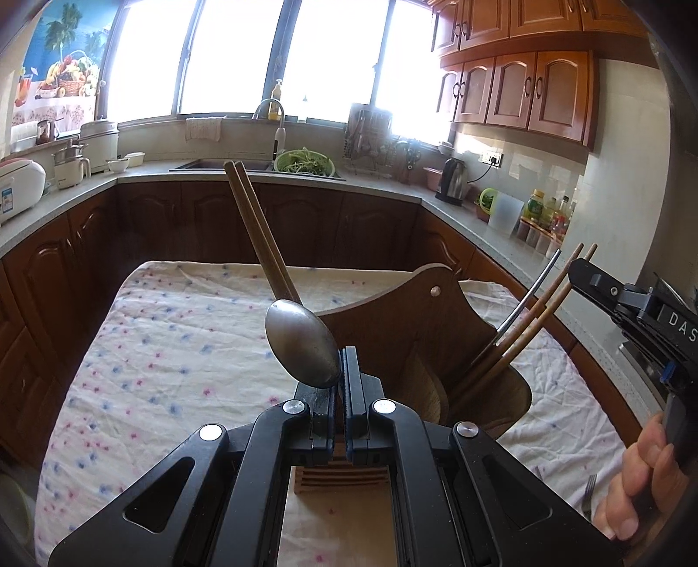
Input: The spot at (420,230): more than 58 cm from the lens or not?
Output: Yep.
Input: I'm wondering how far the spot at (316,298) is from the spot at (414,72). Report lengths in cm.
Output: 188.0
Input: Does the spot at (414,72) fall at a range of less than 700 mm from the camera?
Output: Nope.
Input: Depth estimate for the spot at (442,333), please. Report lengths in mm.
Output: 165
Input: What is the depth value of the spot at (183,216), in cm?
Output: 100.9
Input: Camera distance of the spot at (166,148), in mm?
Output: 1246
